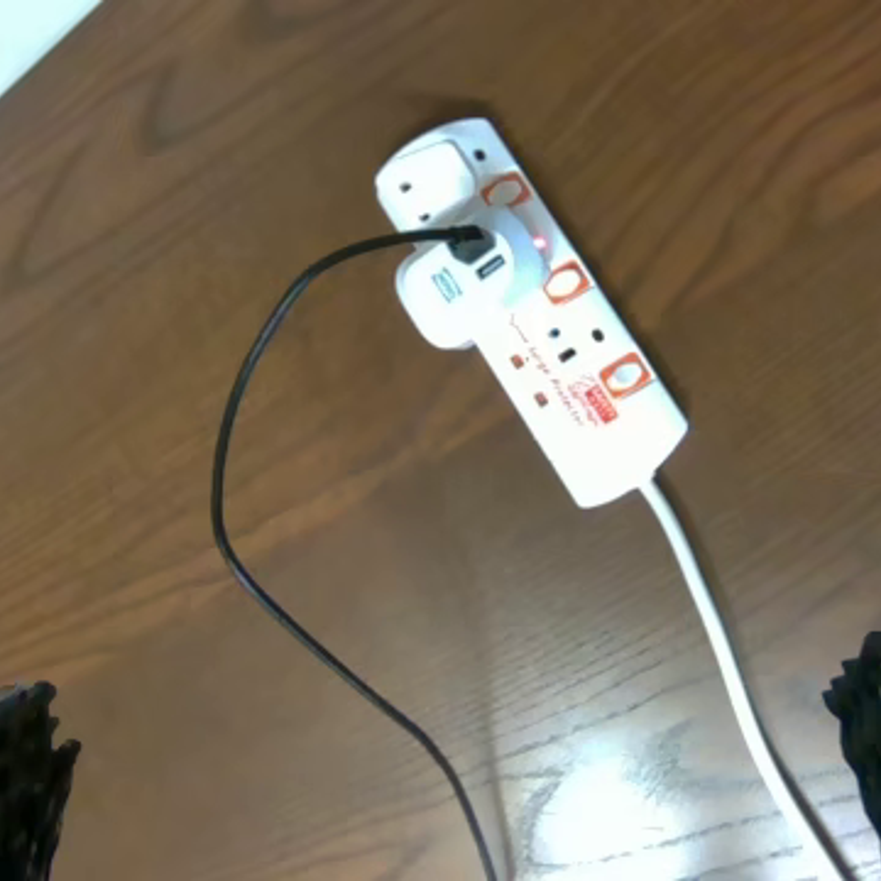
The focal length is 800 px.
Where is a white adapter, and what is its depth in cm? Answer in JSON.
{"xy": [500, 294], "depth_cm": 36.3}
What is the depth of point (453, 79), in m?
0.421
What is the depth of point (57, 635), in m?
0.519
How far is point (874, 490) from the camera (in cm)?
37.1
